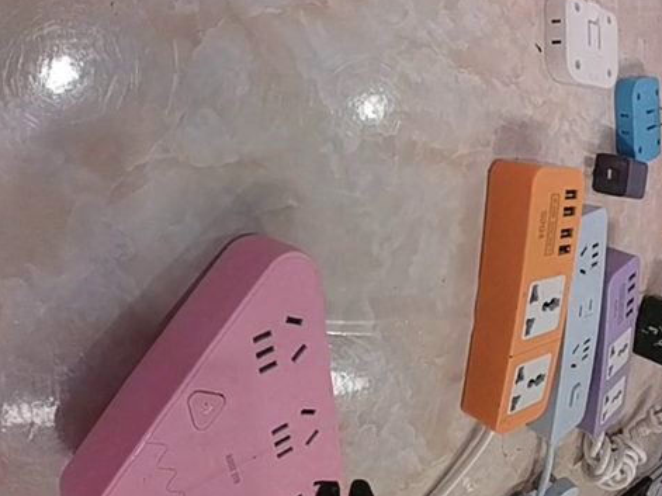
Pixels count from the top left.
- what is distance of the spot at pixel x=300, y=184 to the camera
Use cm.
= 20.4
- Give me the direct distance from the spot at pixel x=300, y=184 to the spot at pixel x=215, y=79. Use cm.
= 5.6
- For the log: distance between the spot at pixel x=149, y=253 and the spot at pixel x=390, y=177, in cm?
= 11.1
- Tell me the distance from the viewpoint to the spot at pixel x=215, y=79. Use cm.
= 17.6
